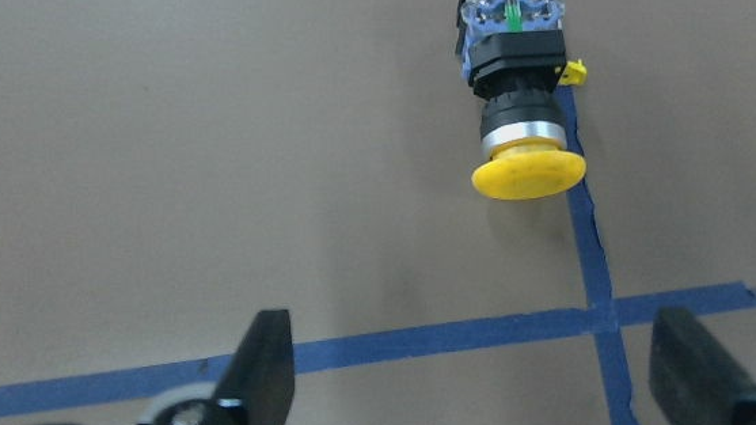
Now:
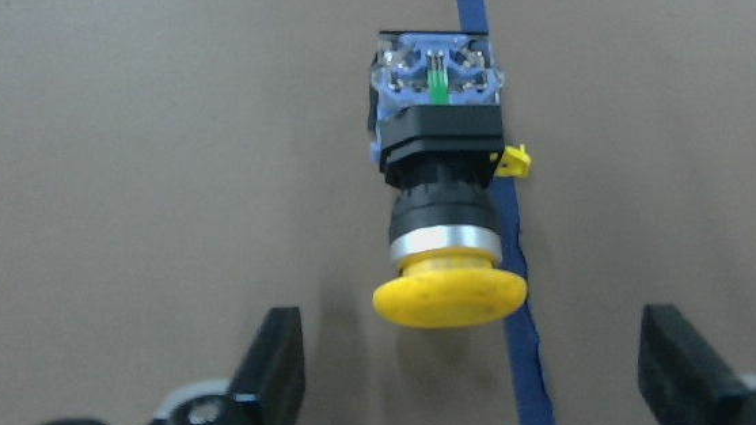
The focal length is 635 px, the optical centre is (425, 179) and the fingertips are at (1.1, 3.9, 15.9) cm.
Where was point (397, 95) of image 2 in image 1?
[482, 26]
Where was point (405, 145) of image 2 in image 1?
[490, 65]
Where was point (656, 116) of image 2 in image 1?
[688, 29]
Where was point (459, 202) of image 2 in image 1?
[533, 105]
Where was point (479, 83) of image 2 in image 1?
[545, 13]
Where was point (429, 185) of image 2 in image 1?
[511, 93]
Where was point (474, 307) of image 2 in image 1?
[548, 180]
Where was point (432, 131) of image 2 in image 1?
[511, 52]
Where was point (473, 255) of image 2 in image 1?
[545, 143]
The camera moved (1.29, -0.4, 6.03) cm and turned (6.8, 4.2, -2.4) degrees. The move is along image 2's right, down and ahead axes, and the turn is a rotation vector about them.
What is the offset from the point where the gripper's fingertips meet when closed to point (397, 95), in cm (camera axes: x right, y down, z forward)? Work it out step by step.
In image 1: (482, 26)
Lens distortion: small
Without the rotation = (482, 26) rotated by (-6.8, -4.2, 2.4) degrees = (439, 106)
Parallax in x = 439 - 397 = 42 px
Pixels from centre = 439 - 425 = 14 px
Depth = (focal length * move right - pixels from centre * move ahead) / parallax = (635 * 1.29 - 14 * 6.03) / 42 = (819.15 - 84.42) / 42 = 734.73 / 42 = 17.5 cm
Right of the camera = (x - centre x) * depth / focal length = (397 - 425) * 17.5 / 635 = -0.8 cm
Down from the camera = (y - centre y) * depth / focal length = (95 - 179) * 17.5 / 635 = -2.3 cm
Offset = (right, down, depth) - fingertips = (-0.8, -2.3, 17.5) - (1.1, 3.9, 15.9) = (-1.9, -6.2, 1.6) cm
If I closed now, would that point be between the fingertips? no
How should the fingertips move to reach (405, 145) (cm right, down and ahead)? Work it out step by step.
In image 1: (490, 65)
Lens distortion: small
Without the rotation = (490, 65) rotated by (-6.8, -4.2, 2.4) degrees = (446, 144)
Parallax in x = 446 - 405 = 41 px
Pixels from centre = 446 - 425 = 21 px
Depth = (focal length * move right - pixels from centre * move ahead) / parallax = (635 * 1.29 - 21 * 6.03) / 41 = (819.15 - 126.63) / 41 = 692.52 / 41 = 16.9 cm
Right of the camera = (x - centre x) * depth / focal length = (405 - 425) * 16.9 / 635 = -0.5 cm
Down from the camera = (y - centre y) * depth / focal length = (145 - 179) * 16.9 / 635 = -0.9 cm
Offset = (right, down, depth) - fingertips = (-0.5, -0.9, 16.9) - (1.1, 3.9, 15.9) = (-1.6, -4.8, 1.0) cm
If I closed now, would that point be between the fingertips? no
